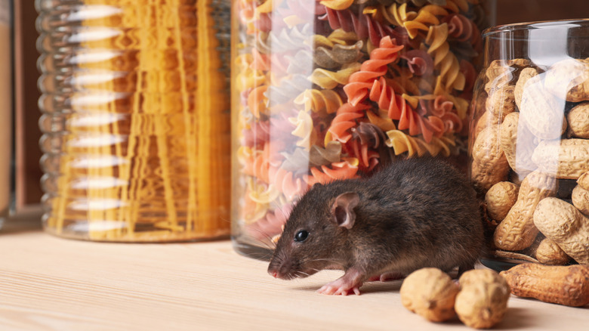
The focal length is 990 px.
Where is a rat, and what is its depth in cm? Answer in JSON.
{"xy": [383, 227], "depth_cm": 44.0}
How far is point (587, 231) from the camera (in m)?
0.421
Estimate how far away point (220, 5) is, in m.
0.569
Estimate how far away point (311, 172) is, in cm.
49.1
